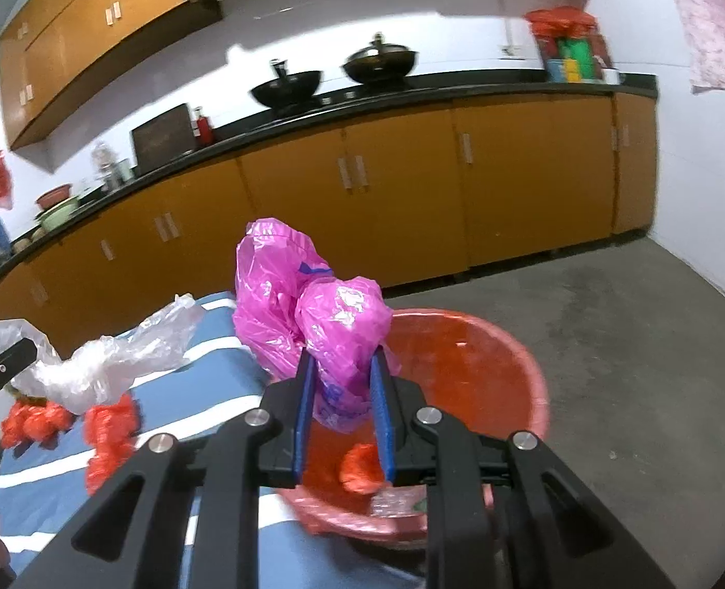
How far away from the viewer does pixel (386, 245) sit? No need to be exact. About 118 centimeters from the camera.
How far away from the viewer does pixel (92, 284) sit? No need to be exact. About 120 centimeters from the camera.
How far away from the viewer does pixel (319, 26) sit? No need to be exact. About 113 centimeters from the camera.
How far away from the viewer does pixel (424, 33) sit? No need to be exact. About 116 centimeters from the camera.
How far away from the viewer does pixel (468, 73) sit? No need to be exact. About 127 centimeters from the camera.
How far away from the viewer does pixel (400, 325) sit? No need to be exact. About 40 centimeters from the camera.
